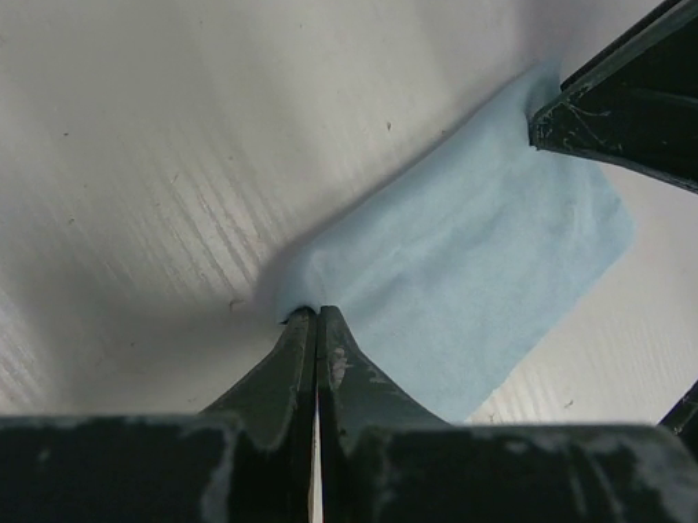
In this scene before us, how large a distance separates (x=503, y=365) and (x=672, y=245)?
0.342 ft

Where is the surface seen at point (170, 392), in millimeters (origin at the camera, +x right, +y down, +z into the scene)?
(-46, 34, 137)

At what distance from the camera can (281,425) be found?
0.233ft

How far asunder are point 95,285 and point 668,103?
0.510 feet

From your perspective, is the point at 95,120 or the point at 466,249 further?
the point at 466,249

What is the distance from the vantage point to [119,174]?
0.126 m

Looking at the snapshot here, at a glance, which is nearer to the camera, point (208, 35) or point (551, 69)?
point (208, 35)

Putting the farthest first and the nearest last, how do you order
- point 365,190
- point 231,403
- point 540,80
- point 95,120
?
point 540,80 > point 365,190 > point 95,120 > point 231,403

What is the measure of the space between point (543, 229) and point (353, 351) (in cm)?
11.4

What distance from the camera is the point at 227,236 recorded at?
14.1cm

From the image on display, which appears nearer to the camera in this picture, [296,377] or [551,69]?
[296,377]

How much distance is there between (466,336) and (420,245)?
0.121 feet

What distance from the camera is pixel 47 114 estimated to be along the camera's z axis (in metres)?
0.118

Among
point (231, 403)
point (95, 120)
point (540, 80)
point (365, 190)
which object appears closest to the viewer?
point (231, 403)

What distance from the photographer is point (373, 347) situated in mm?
165

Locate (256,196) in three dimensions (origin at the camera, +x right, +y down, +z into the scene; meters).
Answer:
(-0.025, -0.018, 0.143)

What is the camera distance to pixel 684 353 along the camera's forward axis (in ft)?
0.809

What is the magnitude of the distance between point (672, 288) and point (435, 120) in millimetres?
143

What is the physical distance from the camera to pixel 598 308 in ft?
0.705

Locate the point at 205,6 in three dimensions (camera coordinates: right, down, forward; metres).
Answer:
(-0.036, -0.065, 0.133)

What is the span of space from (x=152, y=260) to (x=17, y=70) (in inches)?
2.05

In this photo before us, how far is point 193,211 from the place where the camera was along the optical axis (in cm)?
13.6

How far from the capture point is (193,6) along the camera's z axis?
0.131m
